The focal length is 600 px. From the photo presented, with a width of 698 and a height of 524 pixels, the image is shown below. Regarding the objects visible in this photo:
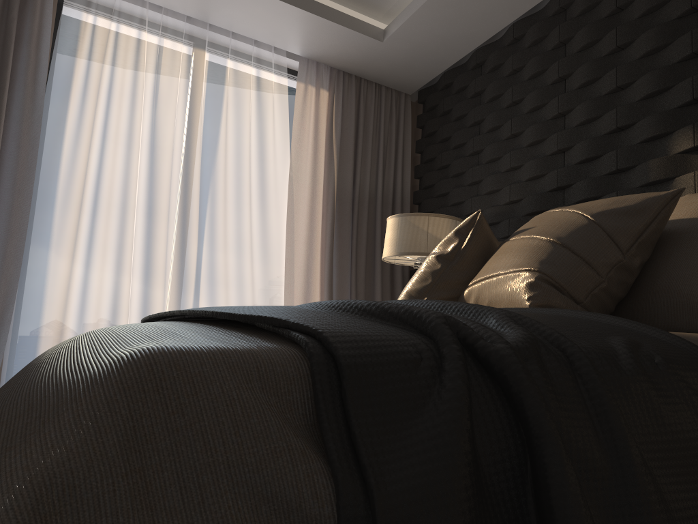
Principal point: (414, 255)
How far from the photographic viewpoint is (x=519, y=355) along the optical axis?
0.60m

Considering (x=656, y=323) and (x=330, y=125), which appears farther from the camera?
(x=330, y=125)

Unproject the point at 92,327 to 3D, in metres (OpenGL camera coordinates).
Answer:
(-1.75, -0.39, -3.26)

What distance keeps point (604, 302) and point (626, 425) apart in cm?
99

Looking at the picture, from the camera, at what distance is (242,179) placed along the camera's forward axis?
3849 millimetres

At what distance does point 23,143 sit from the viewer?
3.08 metres

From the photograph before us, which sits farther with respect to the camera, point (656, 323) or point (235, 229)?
point (235, 229)

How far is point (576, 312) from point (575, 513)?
0.52m

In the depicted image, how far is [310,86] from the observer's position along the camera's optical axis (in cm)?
418

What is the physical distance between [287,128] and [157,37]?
949 mm

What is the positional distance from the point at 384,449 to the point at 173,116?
3542 millimetres

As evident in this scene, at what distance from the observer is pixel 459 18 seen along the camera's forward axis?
11.8ft

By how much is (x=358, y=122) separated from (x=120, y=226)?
5.98ft

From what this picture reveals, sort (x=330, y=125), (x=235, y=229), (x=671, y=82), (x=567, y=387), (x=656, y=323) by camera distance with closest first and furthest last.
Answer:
1. (x=567, y=387)
2. (x=656, y=323)
3. (x=671, y=82)
4. (x=235, y=229)
5. (x=330, y=125)

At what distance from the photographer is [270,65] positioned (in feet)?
13.2

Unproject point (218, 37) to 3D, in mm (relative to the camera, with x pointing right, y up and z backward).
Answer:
(-1258, 1402, -3844)

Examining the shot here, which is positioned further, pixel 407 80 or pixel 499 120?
pixel 407 80

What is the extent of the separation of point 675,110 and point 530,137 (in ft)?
3.05

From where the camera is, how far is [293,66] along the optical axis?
433 cm

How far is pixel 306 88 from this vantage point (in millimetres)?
4177

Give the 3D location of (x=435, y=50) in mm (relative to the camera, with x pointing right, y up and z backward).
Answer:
(141, 1369, -3992)

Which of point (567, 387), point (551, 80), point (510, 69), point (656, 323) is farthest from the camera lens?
point (510, 69)

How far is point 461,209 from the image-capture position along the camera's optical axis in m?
3.96
